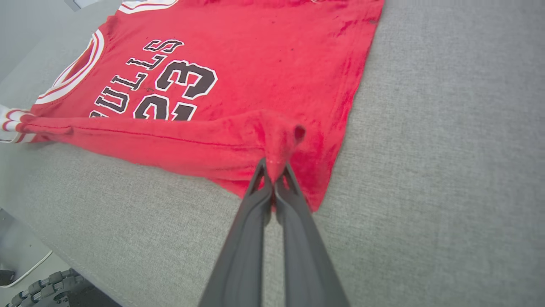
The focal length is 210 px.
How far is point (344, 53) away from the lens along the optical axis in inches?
7.87

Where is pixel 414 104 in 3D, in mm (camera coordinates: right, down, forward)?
(116, -37, 166)

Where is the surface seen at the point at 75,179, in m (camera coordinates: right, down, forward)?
(-0.219, 0.032, 0.223)

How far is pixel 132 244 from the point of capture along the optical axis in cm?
18.2

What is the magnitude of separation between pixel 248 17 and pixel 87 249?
31.8 cm

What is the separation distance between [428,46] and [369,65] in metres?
0.059

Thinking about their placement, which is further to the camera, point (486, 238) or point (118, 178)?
point (118, 178)

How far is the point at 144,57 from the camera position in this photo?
27.9 cm

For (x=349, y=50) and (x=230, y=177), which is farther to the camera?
(x=349, y=50)

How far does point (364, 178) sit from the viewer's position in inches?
5.97

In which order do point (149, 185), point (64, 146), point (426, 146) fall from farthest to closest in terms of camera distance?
point (64, 146) → point (149, 185) → point (426, 146)

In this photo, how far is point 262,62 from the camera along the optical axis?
0.721ft

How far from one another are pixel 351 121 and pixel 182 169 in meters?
0.149

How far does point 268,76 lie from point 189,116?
88mm

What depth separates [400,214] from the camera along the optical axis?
138 millimetres

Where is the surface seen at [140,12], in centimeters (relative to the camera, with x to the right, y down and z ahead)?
(-22.7, -24.0, 34.9)

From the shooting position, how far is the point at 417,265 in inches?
4.94

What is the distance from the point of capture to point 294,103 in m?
0.187

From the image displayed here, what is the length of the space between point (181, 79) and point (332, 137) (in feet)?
0.596

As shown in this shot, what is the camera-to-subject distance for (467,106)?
6.16 inches

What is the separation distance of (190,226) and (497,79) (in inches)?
11.06

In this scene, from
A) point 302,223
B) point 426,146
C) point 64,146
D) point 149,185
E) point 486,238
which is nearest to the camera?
point 302,223

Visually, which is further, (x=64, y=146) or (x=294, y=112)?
(x=64, y=146)
